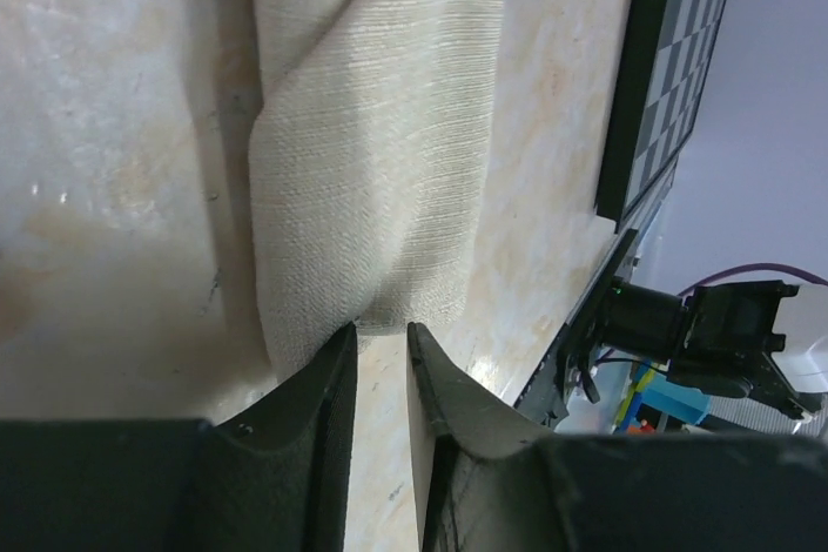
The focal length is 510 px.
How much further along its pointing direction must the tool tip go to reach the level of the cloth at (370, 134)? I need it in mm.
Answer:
19mm
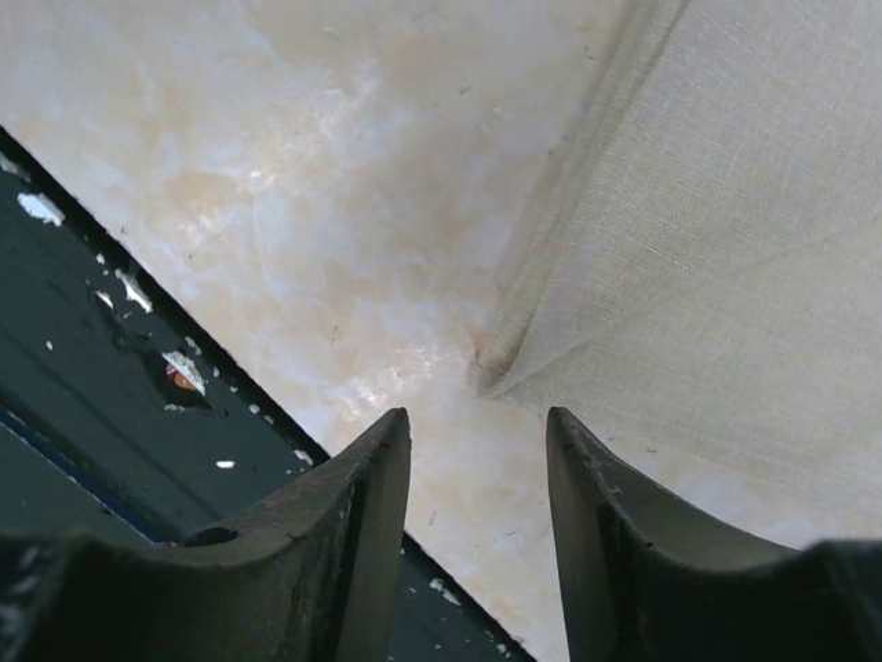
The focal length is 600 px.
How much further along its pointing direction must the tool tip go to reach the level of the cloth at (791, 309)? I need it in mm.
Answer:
57mm
